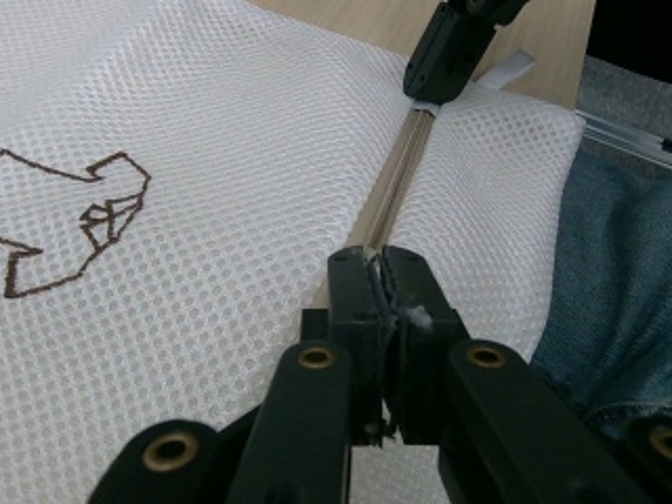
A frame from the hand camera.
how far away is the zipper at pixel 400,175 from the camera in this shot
The camera is 19.2 cm from the zipper at pixel 400,175.

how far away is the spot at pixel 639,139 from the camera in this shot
The camera is 112.1 cm from the spot at pixel 639,139.

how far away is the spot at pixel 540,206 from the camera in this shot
The camera is 18.8 cm from the spot at pixel 540,206.

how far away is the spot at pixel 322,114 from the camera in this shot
The camera is 20.5 cm from the spot at pixel 322,114.

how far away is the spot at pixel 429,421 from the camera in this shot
The camera is 7.9 cm from the spot at pixel 429,421.

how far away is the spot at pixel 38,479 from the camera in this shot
The camera is 12.9 cm from the spot at pixel 38,479.

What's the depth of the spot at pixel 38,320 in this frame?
The spot at pixel 38,320 sits about 14.9 cm away.

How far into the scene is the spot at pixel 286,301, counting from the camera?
Close to 15.6 cm.

